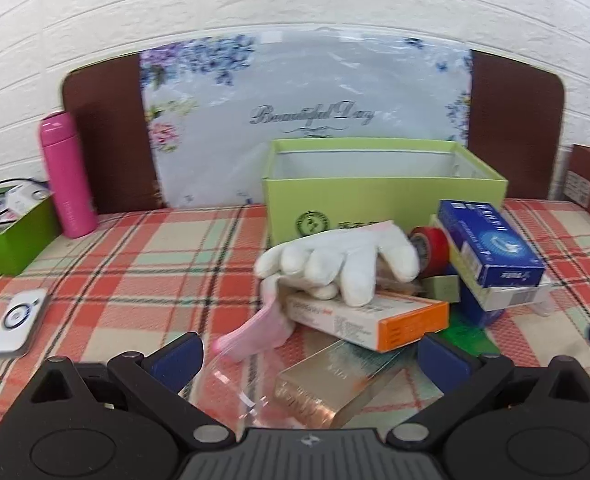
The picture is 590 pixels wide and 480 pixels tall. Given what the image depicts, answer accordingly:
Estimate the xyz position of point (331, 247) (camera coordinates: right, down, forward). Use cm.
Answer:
(3.0, 0.6, 27.4)

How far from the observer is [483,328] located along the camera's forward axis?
26.7 centimetres

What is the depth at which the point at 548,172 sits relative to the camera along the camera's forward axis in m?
0.49

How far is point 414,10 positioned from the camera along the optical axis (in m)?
0.40

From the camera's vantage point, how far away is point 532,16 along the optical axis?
1.221ft

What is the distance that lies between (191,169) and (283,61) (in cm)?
21.0

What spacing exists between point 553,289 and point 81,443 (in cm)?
42.7

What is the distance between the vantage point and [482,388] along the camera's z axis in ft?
0.23

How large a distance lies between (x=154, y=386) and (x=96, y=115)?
0.52m

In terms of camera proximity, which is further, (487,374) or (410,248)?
(410,248)

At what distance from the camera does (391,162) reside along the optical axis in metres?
0.48

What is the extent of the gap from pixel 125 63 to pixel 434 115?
46.9cm

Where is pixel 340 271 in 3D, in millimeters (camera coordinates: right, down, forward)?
(34, 23, 248)

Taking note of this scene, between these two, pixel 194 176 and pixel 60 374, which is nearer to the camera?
pixel 60 374

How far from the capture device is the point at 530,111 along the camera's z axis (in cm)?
43.9

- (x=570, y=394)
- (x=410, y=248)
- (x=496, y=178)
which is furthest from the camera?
(x=496, y=178)

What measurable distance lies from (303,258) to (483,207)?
17.7 centimetres

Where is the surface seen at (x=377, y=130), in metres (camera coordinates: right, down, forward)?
(0.118, -0.160, 0.468)

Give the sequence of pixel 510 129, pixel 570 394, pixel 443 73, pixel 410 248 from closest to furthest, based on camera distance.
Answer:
pixel 570 394 < pixel 410 248 < pixel 443 73 < pixel 510 129

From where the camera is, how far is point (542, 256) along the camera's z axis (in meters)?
0.36

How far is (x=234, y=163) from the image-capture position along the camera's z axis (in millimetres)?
493

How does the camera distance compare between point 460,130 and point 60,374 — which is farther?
point 460,130

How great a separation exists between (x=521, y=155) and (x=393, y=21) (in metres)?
0.31
